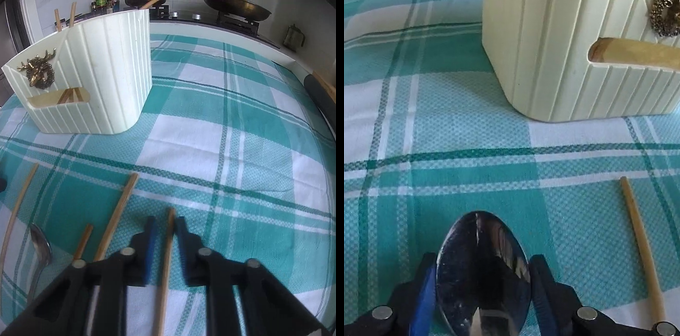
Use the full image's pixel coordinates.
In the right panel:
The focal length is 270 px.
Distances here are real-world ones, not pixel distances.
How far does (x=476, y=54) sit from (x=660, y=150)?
0.544ft

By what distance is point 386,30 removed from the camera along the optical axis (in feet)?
0.781

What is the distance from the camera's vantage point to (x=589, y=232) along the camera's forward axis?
138 millimetres

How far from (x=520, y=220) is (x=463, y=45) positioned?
0.557 feet

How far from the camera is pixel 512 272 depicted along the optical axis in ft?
0.341

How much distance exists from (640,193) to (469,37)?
0.648 ft

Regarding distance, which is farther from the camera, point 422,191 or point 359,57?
point 359,57

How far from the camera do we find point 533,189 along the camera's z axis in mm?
149

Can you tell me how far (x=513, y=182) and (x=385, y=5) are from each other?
307 millimetres

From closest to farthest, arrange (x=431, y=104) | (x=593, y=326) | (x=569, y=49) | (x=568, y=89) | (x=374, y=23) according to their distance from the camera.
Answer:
(x=593, y=326)
(x=569, y=49)
(x=568, y=89)
(x=431, y=104)
(x=374, y=23)

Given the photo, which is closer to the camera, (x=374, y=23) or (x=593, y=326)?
(x=593, y=326)

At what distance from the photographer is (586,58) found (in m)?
0.138

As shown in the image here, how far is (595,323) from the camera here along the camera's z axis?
0.237 ft

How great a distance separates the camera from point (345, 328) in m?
0.064

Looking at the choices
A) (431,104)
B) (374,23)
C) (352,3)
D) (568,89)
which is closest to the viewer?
(568,89)

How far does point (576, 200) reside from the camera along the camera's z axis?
0.489 feet

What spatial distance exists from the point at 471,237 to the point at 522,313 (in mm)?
38

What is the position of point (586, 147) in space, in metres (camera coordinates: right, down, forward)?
(0.048, -0.014, 0.171)

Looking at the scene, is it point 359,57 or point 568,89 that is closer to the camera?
point 568,89

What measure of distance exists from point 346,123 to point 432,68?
3.15 inches

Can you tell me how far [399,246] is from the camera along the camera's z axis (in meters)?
0.121

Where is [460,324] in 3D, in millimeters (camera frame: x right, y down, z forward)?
(-19, 61, 93)

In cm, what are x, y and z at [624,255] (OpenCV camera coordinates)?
(6.2, 4.5, 13.2)
